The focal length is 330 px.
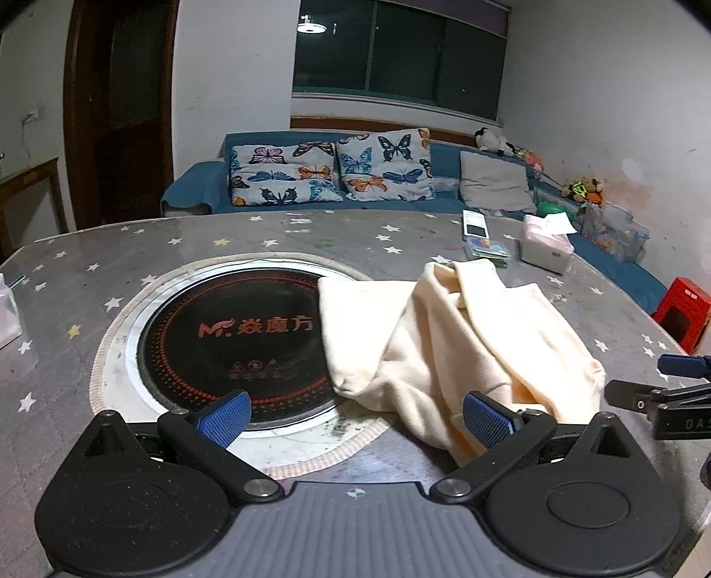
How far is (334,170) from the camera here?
193.6 centimetres

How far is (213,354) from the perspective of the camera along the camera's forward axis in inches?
10.89

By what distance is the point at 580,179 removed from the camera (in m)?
1.983

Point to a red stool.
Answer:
(682, 311)

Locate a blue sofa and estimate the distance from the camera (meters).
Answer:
(348, 138), 1.864 meters

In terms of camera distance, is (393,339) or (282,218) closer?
(393,339)

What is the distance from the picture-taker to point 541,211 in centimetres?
199.8

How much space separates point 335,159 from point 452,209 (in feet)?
2.595

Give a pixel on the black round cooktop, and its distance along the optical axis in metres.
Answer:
[231, 338], 0.298 metres

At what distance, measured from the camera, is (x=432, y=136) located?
7.640 ft

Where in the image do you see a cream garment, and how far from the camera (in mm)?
(453, 338), 219 mm

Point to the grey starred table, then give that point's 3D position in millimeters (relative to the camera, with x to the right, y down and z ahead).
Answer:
[133, 249], at (-356, -101, 432)

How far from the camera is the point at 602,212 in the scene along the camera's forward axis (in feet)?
5.363

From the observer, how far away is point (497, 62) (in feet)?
7.941

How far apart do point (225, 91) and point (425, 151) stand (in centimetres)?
136.1

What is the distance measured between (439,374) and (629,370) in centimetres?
27.8

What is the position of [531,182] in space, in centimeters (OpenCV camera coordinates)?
(141.6, -106.0, 227.2)

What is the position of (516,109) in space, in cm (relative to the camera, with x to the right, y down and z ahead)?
(153.6, -196.7, 248.7)

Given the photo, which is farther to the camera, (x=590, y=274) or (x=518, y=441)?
(x=590, y=274)

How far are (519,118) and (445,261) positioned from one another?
9.977 feet

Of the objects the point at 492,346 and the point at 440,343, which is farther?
the point at 492,346

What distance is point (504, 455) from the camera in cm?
7.0
